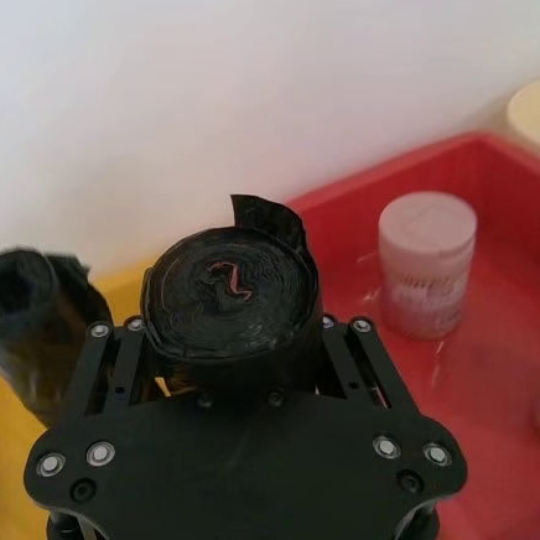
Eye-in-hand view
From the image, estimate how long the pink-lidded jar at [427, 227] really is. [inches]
3.7
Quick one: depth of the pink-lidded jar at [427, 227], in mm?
276
